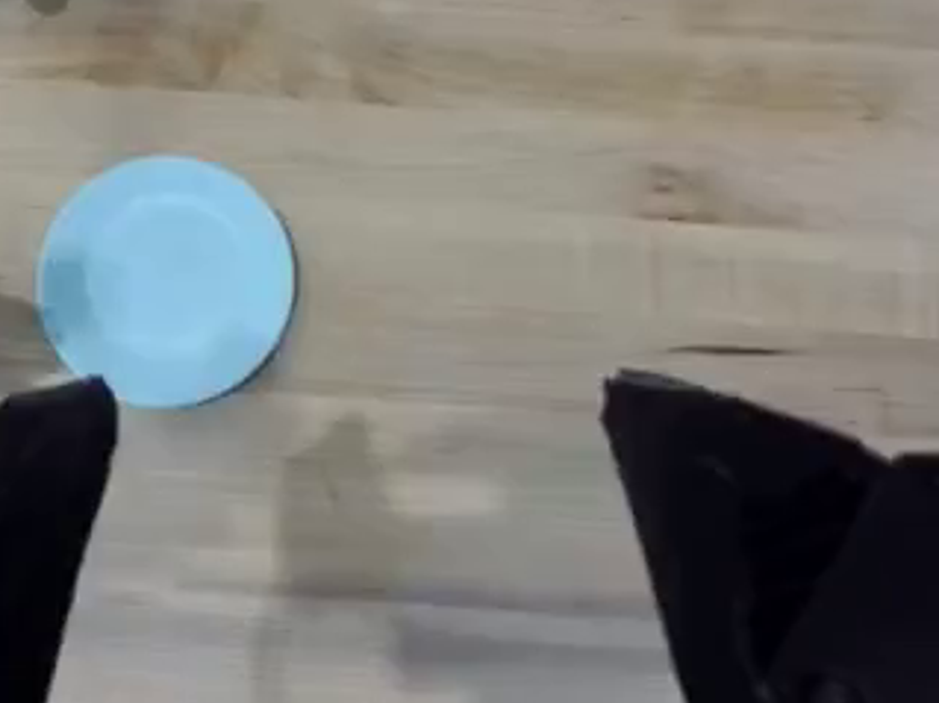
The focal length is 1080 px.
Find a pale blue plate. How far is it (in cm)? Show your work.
Location: (166, 263)
Endpoints: (75, 194), (252, 371)
Apparent size = sqrt((252 - 75)^2 + (371 - 194)^2) = 250 px
True size: about 11.5 cm
Distance = focal length * true size / apparent size = 1080 * 11.5 / 250 = 49.7 cm
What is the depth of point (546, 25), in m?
0.506
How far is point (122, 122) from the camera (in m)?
0.499
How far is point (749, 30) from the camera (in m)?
0.506
